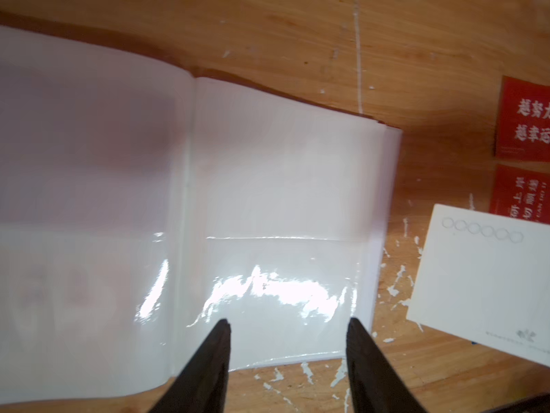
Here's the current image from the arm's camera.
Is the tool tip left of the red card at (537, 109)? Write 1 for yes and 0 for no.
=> 1
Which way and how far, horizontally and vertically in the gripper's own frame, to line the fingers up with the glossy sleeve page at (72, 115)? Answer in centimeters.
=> left: 15 / up: 7
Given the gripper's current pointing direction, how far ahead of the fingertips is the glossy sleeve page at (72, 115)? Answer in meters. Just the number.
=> 0.10
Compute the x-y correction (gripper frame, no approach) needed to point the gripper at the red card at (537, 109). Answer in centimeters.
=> right: 34 / up: 5
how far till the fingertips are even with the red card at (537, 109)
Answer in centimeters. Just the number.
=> 27
